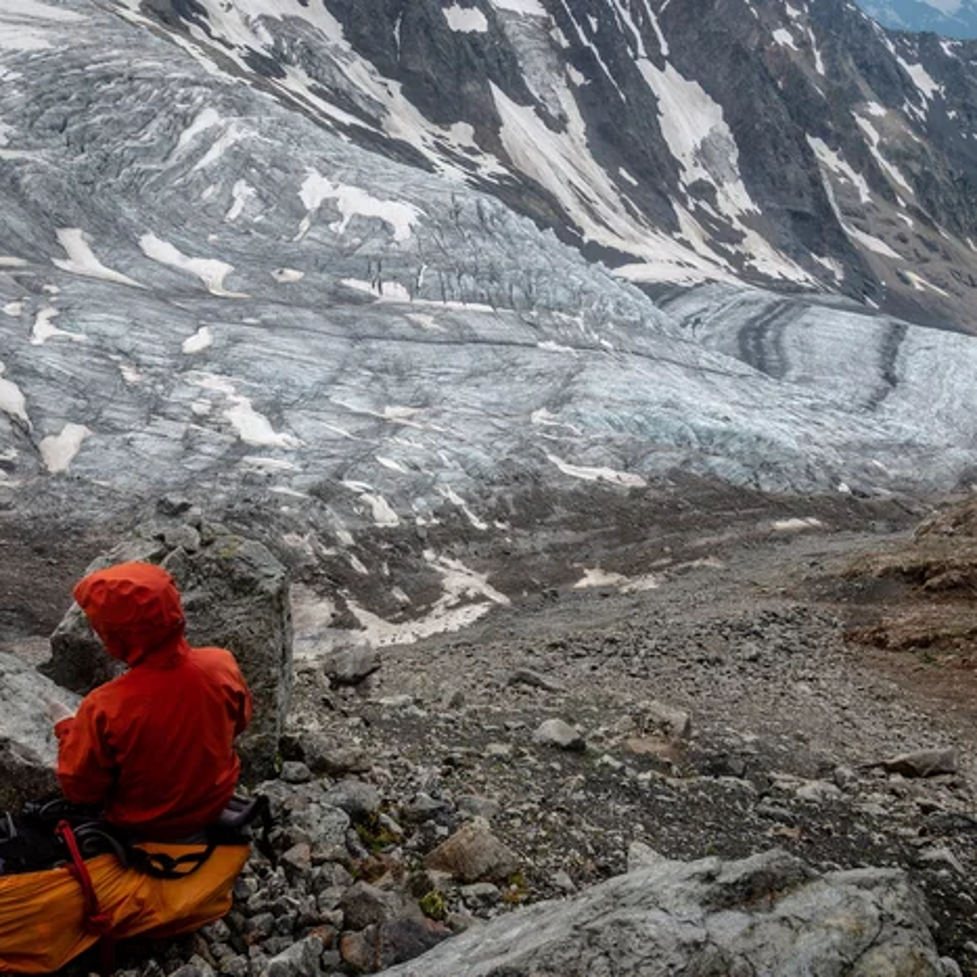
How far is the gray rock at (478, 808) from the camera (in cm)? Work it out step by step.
Opposite edges: (456, 802), (500, 810)
True span ≈ 39.8 cm
Span in the image = √((500 − 456)² + (810 − 802)²) = 45 px
Focal length ≈ 940 px
Depth = focal length × true span ÷ span in the image = 940 × 39.8 ÷ 45 = 831.4 cm
